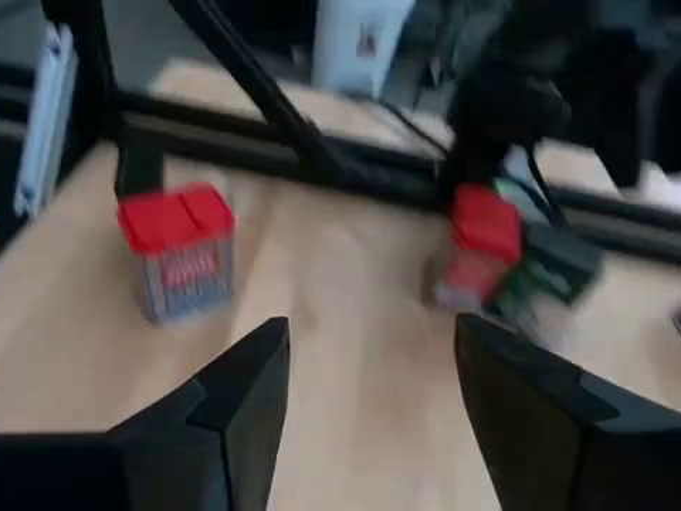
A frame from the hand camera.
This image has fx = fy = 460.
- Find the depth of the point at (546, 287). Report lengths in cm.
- 33.3 cm
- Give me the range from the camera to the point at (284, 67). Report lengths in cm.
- 234.1 cm
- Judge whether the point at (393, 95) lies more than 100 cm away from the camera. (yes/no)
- yes
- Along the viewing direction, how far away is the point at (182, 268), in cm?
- 28.9 cm
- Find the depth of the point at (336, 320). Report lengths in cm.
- 34.9 cm
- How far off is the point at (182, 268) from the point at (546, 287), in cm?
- 25.3 cm
